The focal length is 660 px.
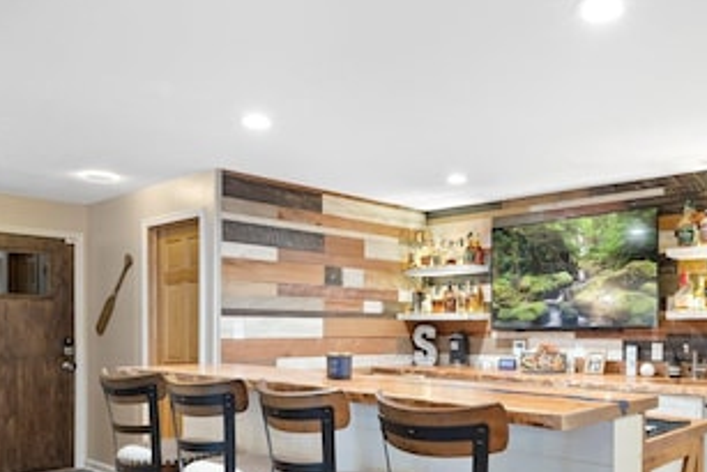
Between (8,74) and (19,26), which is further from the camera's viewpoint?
(8,74)

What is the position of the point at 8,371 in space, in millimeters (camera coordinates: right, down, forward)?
(-2714, 1156, 5899)

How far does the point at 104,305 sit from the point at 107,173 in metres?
1.32

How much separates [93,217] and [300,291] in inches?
87.6

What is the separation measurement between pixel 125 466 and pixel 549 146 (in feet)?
8.92

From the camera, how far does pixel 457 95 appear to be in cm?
312

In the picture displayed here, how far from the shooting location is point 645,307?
4170 millimetres

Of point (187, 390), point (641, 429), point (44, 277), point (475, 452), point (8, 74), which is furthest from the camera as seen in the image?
point (44, 277)

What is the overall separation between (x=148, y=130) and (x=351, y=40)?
1.73 m

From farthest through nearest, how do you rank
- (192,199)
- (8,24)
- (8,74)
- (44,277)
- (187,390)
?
(44,277), (192,199), (8,74), (8,24), (187,390)

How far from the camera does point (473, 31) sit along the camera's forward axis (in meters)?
2.47

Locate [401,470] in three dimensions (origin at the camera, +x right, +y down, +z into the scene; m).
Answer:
(0.17, 0.82, 2.20)

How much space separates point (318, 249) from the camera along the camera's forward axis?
5.22 m

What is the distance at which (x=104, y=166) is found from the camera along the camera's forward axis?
4953 mm

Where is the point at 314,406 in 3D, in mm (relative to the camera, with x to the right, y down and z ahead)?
(-103, 494, 1895)

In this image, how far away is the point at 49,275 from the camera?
20.3 feet

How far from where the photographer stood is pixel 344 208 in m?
5.45

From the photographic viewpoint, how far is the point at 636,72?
267cm

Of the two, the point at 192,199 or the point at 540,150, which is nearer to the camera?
the point at 540,150

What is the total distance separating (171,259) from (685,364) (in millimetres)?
3866

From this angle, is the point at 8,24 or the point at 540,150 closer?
the point at 8,24

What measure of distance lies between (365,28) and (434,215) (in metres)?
3.55

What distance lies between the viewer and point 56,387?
6084 mm
